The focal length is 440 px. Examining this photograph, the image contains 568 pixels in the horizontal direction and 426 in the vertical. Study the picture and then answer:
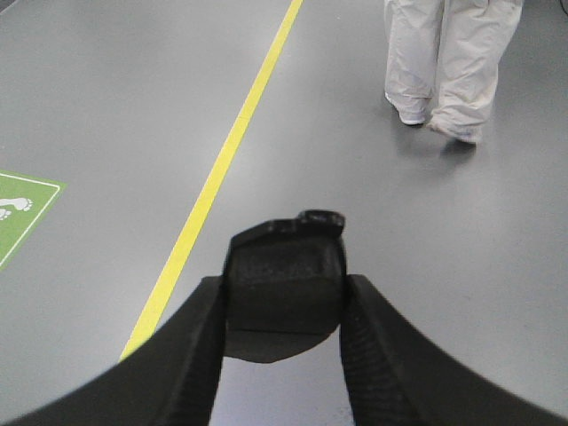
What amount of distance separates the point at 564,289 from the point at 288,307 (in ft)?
4.946

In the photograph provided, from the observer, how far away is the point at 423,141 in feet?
5.802

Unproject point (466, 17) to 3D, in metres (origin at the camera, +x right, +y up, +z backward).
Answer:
(0.545, 0.542, -1.322)

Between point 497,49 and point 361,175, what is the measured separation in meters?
0.589

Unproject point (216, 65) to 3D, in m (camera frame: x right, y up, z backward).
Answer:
(-0.319, 0.628, -2.071)

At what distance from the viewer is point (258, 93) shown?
194.0cm

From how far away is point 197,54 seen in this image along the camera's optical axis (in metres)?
2.123

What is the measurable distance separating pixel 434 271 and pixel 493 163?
23.50 inches

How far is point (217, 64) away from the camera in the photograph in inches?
81.78

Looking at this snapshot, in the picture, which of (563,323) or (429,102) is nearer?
(563,323)

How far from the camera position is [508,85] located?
2045mm

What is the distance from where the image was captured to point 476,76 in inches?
55.75

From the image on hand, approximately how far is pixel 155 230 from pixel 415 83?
43.65 inches

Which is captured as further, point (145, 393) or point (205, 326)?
point (205, 326)

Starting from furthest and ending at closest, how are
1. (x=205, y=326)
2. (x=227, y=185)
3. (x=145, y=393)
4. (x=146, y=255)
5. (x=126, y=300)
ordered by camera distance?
(x=227, y=185) > (x=146, y=255) > (x=126, y=300) > (x=205, y=326) > (x=145, y=393)

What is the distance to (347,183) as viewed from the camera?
5.254 ft

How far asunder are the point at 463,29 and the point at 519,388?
1.028 meters

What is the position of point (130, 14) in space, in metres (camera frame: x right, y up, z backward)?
(-0.821, 0.982, -2.358)

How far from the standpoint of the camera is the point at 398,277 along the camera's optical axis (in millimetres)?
1347

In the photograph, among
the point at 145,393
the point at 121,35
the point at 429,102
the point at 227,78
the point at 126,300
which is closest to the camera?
the point at 145,393

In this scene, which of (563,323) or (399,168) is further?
(399,168)

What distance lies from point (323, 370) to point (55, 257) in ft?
2.836

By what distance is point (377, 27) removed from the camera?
2.357 metres
